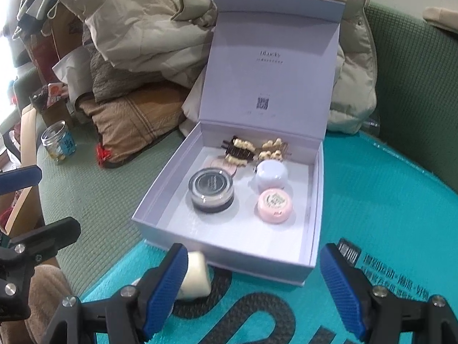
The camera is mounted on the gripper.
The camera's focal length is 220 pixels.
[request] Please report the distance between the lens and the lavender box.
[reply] 328 mm.
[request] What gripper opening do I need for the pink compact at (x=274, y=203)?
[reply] 47 mm.
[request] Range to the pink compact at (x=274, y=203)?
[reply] 298 mm.
